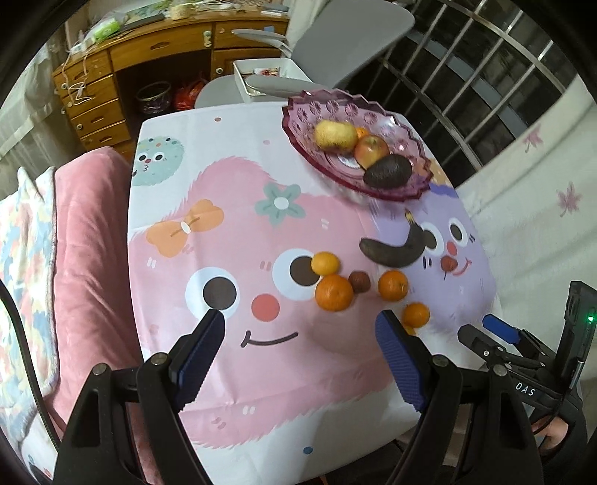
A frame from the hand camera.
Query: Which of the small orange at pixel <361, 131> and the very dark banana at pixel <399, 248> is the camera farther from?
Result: The small orange.
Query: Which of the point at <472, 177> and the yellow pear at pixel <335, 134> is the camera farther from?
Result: The point at <472, 177>.
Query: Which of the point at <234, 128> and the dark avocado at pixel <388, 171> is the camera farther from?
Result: The point at <234, 128>.
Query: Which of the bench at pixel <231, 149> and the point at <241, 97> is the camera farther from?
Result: The point at <241, 97>.
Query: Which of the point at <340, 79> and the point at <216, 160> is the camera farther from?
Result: The point at <340, 79>.
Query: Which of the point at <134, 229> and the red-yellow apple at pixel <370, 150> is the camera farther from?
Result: The red-yellow apple at pixel <370, 150>.
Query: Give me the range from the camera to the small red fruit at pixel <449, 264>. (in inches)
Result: 13.1 inches.
